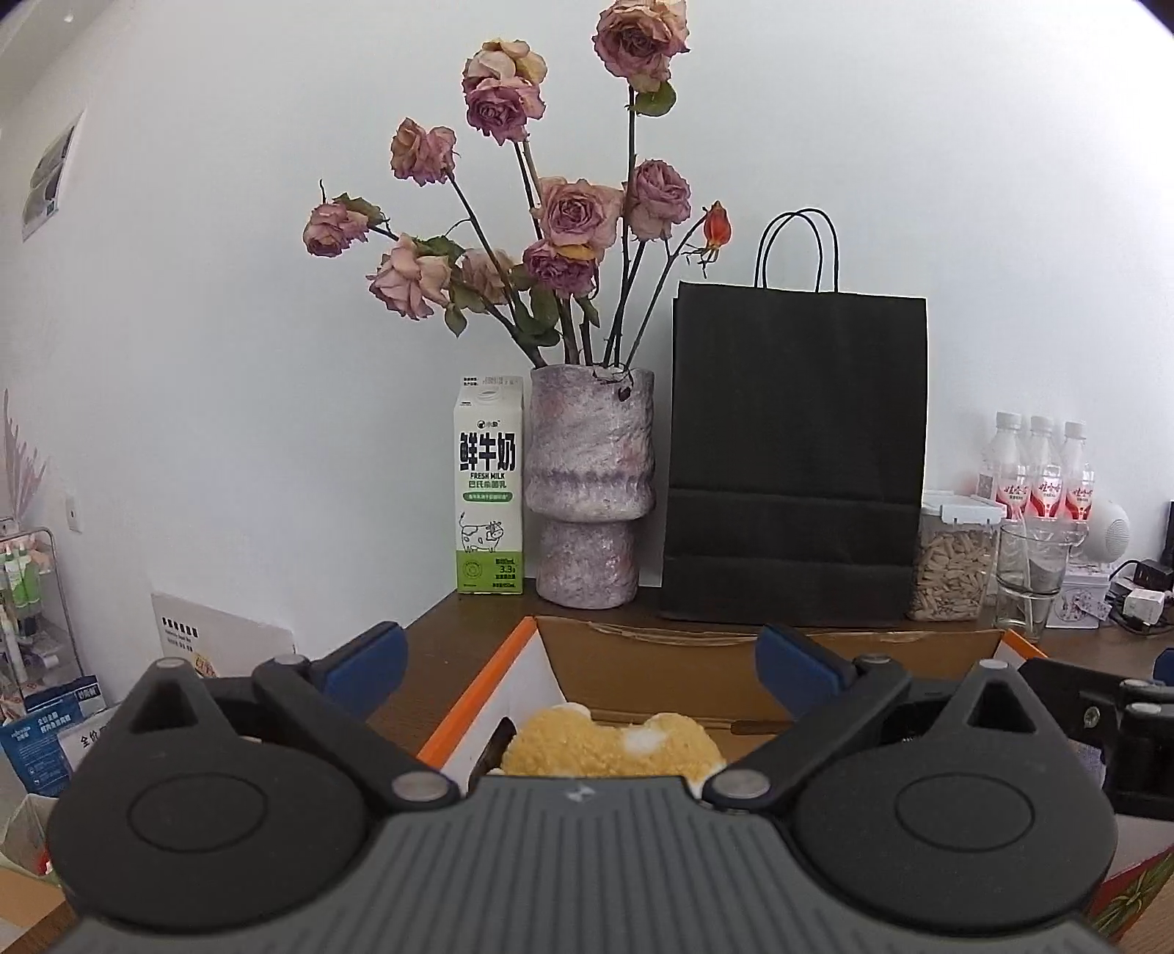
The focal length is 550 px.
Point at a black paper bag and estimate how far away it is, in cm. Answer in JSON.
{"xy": [797, 461], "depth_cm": 49.2}
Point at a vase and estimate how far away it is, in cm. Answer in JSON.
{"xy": [588, 455], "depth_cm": 51.6}
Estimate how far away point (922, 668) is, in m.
0.30
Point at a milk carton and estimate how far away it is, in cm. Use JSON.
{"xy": [486, 415], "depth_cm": 56.3}
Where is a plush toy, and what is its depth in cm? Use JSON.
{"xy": [560, 740], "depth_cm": 22.6}
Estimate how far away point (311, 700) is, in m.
0.08
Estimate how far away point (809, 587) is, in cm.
49.8
